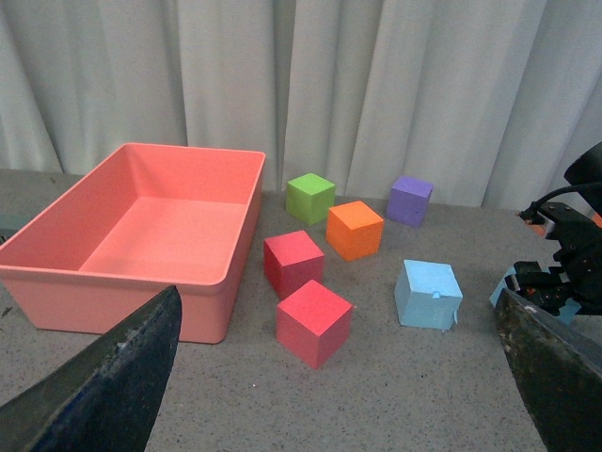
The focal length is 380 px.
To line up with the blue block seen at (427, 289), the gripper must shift right.
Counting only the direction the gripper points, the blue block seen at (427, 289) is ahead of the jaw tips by 26.3cm.
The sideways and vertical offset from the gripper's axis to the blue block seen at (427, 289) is 13.7cm to the right and 20.8cm down.
